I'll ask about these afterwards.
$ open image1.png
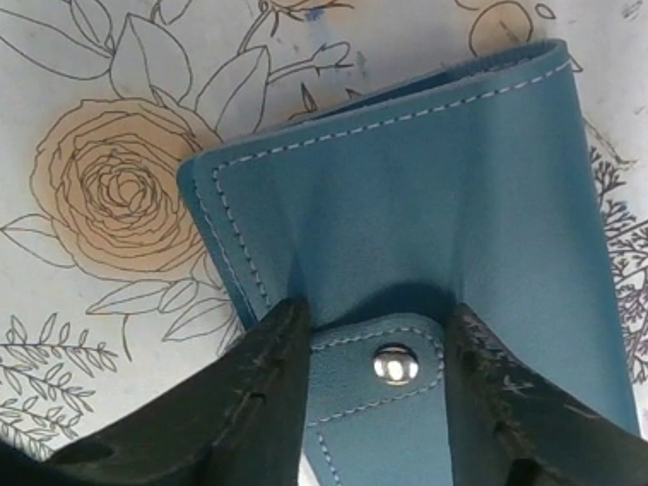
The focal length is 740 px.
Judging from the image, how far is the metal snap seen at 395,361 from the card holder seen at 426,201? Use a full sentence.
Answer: The 3D distance between the metal snap seen at 395,361 and the card holder seen at 426,201 comes to 0.033 m.
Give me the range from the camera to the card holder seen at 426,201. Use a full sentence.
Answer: The depth of the card holder seen at 426,201 is 0.134 m.
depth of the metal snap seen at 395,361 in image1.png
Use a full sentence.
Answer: Measured from the camera, the metal snap seen at 395,361 in image1.png is 0.145 m away.
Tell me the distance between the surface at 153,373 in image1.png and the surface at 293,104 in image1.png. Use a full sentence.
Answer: The distance of the surface at 153,373 in image1.png from the surface at 293,104 in image1.png is about 0.071 m.
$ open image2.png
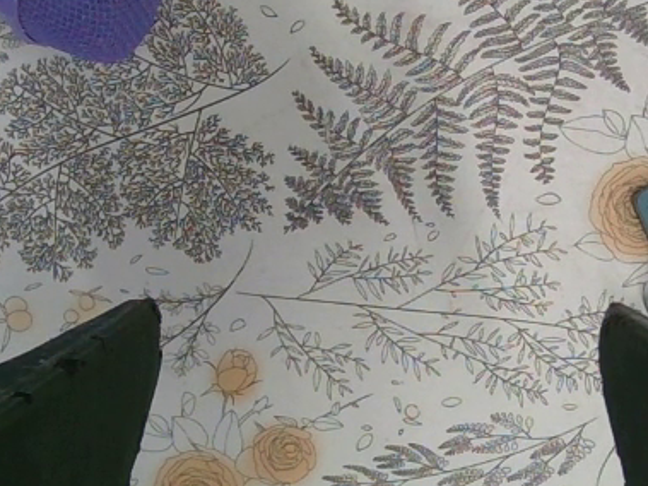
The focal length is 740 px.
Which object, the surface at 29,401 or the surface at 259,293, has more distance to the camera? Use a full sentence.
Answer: Of the surface at 29,401 and the surface at 259,293, the one sitting further away is the surface at 259,293.
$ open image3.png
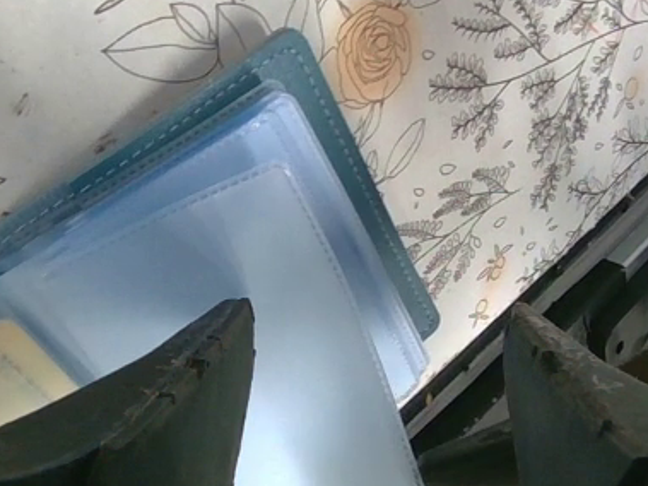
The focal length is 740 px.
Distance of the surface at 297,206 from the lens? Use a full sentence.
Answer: The surface at 297,206 is at a depth of 0.159 m.
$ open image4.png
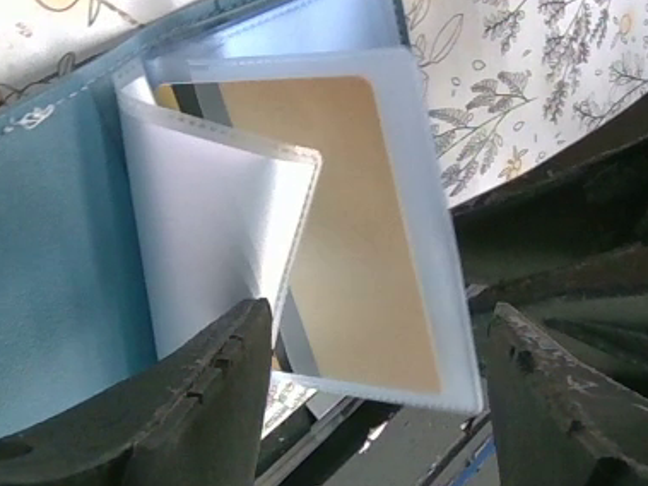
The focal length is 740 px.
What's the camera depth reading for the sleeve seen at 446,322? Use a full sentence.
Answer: The camera is separated from the sleeve seen at 446,322 by 0.163 m.
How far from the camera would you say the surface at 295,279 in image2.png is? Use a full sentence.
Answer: The photo places the surface at 295,279 in image2.png at a depth of 0.295 m.
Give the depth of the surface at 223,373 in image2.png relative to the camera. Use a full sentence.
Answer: Seen from the camera, the surface at 223,373 in image2.png lies at a depth of 0.306 m.
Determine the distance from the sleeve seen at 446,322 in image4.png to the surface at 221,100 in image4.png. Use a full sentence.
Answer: The straight-line distance between the sleeve seen at 446,322 in image4.png and the surface at 221,100 in image4.png is 0.069 m.
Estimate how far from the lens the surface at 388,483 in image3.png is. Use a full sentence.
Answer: From the lens, the surface at 388,483 in image3.png is about 0.174 m away.
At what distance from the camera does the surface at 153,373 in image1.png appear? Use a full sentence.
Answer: The surface at 153,373 in image1.png sits 0.173 m from the camera.
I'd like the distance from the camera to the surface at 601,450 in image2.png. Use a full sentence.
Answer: The surface at 601,450 in image2.png has a depth from the camera of 0.289 m.
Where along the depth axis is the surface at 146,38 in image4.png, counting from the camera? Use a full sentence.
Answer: The camera's distance to the surface at 146,38 in image4.png comes out to 0.165 m.
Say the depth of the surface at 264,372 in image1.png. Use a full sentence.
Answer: The distance from the camera to the surface at 264,372 in image1.png is 0.106 m.
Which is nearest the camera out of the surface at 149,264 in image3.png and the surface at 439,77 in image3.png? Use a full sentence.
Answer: Between the surface at 149,264 in image3.png and the surface at 439,77 in image3.png, the one closer to the camera is the surface at 149,264 in image3.png.
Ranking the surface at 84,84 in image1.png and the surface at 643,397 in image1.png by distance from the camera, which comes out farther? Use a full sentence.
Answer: Given the surface at 84,84 in image1.png and the surface at 643,397 in image1.png, the farther one from the lens is the surface at 643,397 in image1.png.
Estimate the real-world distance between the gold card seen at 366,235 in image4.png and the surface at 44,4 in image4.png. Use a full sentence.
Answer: Taking depth into account, the gold card seen at 366,235 in image4.png and the surface at 44,4 in image4.png are 0.080 m apart.
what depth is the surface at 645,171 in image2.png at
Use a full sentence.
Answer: The surface at 645,171 in image2.png appears at a camera distance of 0.269 m.
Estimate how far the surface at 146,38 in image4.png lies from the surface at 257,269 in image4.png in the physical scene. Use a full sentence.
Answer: The Euclidean distance from the surface at 257,269 in image4.png to the surface at 146,38 in image4.png measures 0.058 m.
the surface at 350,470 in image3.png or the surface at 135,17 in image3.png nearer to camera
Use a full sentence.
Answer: Of the two, the surface at 350,470 in image3.png and the surface at 135,17 in image3.png, the one nearest the camera is the surface at 135,17 in image3.png.
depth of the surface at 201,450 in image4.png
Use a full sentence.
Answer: Looking through the camera, the surface at 201,450 in image4.png is about 0.093 m away.
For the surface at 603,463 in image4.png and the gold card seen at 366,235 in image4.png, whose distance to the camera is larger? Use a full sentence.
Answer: Comparing the surface at 603,463 in image4.png with the gold card seen at 366,235 in image4.png, the object at greater depth is the gold card seen at 366,235 in image4.png.
